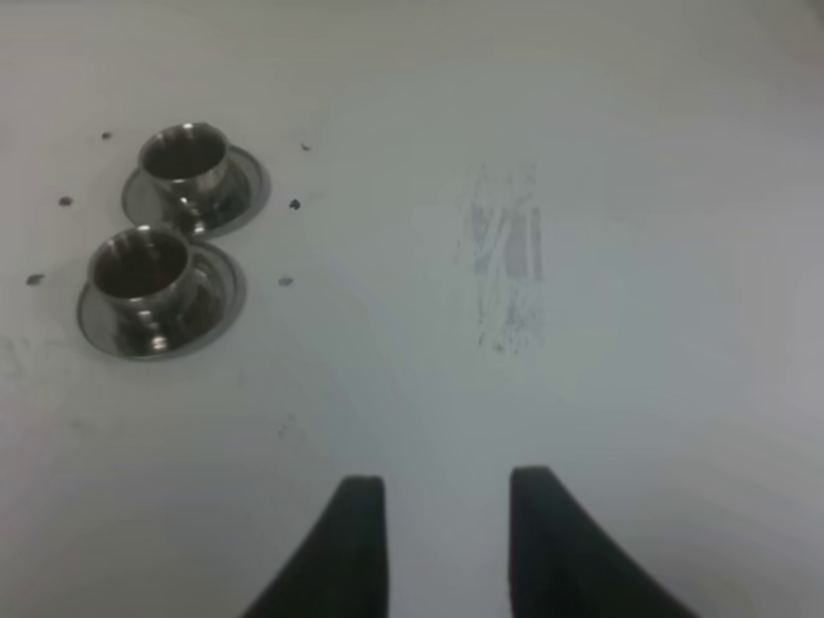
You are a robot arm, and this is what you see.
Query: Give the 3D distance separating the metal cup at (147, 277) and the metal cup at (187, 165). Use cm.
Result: 9.9 centimeters
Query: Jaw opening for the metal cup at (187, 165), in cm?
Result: 5.3 centimeters
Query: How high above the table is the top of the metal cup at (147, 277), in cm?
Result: 4.1 centimeters
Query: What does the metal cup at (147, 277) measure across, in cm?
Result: 5.6 centimeters
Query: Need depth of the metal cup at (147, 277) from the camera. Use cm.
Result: 46.4 centimeters
